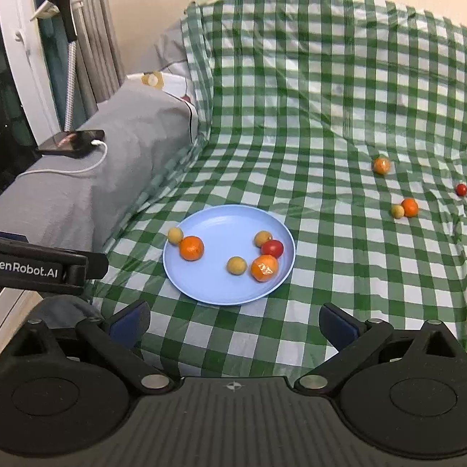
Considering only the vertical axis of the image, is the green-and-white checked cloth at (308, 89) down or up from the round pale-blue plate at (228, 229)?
up
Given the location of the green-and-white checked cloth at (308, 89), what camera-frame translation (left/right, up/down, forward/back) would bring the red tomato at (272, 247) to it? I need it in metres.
0.132 right, then 0.402 up, then 0.203 forward
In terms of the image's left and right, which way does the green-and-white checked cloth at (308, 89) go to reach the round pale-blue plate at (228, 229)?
left
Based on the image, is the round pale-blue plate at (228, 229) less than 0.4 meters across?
yep
